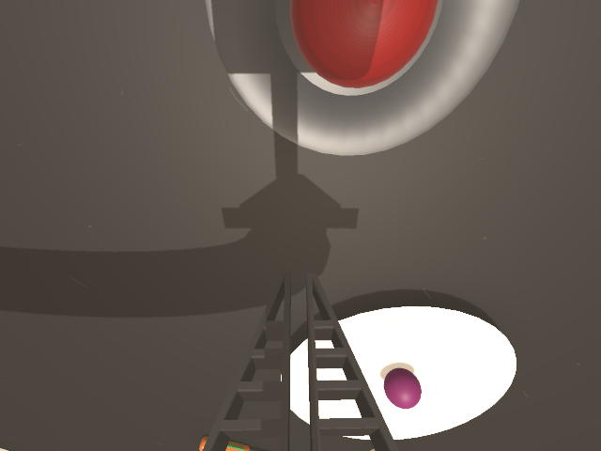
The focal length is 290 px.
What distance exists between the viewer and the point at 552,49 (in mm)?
174

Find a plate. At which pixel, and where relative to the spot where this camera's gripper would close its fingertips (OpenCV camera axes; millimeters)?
(347,112), offset (32, -96, 70)

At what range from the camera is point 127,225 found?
24.4cm

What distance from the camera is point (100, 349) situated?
332mm

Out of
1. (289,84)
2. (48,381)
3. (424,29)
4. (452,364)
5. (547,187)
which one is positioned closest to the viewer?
(424,29)

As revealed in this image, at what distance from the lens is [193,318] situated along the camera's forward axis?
0.993 ft

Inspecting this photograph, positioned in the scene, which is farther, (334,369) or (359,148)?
(334,369)

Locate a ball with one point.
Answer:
(360, 37)

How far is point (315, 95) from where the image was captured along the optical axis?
0.602 feet

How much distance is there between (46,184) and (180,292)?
0.460 feet

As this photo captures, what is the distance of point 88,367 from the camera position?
351mm

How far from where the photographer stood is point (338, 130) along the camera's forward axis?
7.45 inches

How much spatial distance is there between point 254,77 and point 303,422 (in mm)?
443

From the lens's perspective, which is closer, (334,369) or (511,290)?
(511,290)

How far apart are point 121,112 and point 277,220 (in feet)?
0.438

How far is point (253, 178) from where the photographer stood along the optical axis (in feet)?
0.721

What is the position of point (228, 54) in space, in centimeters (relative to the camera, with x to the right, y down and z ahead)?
(-4.2, -9.9, 16.6)

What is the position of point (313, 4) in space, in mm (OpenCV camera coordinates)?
(5, -89, 115)

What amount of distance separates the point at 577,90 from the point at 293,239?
0.720 ft
